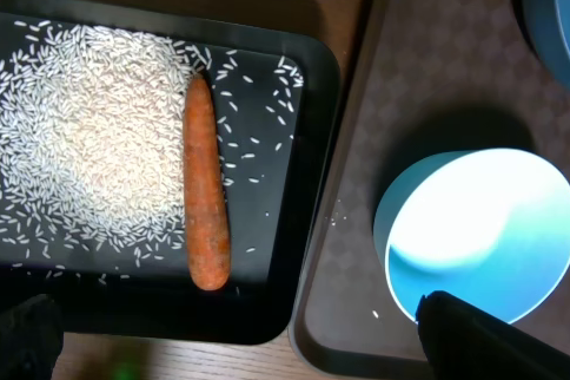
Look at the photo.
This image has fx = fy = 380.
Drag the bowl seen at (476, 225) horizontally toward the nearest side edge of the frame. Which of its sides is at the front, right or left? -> right
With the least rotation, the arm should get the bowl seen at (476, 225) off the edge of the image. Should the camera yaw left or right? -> left
